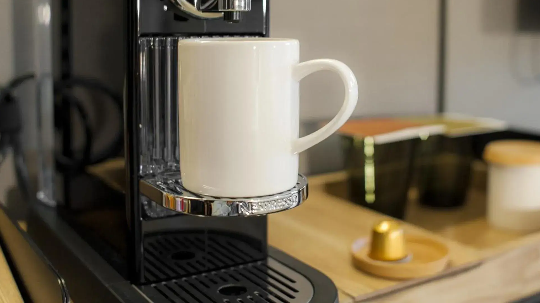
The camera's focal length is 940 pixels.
**Question:** What's your best estimate of how long the chrome trim ring at 218,205 is? Measure in m. Just the number.
**Answer:** 0.110

**Question:** How far is the chrome trim ring at 218,205 from where the picture was taken? Measure in m. Just the number.
**Answer:** 0.609

**Question:** the depth at the small white cup at 246,113? Measure in m. Just the number.
**Answer:** 0.610

**Question:** From where this photo was taken, how far away is the glossy black plastic housing? Measure in m. Just the number.
**Answer:** 0.698

